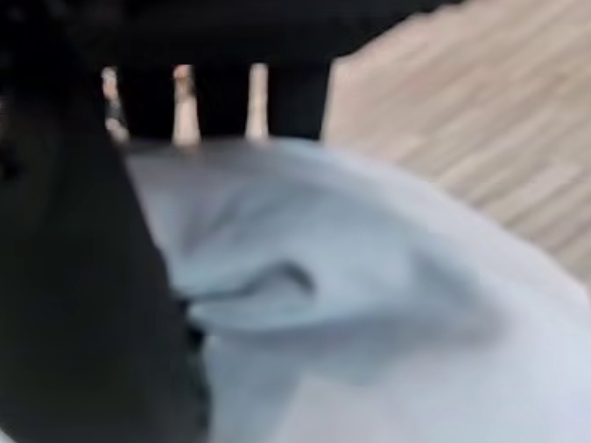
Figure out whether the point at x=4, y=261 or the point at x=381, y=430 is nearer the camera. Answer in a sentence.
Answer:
It's the point at x=4, y=261.
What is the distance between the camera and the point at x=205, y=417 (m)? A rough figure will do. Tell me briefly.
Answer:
0.08 metres or so.
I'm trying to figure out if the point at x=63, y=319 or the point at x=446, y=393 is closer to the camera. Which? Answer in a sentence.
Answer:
The point at x=63, y=319 is closer.
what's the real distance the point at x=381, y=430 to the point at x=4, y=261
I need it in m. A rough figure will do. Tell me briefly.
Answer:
Estimated: 0.07 metres.
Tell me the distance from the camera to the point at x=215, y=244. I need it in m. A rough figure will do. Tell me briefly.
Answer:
Roughly 0.09 metres.
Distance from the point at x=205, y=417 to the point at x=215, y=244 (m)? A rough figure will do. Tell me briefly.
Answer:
~0.03 metres
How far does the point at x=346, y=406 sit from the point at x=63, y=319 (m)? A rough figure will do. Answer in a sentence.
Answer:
It's about 0.05 metres.
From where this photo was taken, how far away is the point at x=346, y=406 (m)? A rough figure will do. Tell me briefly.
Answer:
About 0.09 metres from the camera.
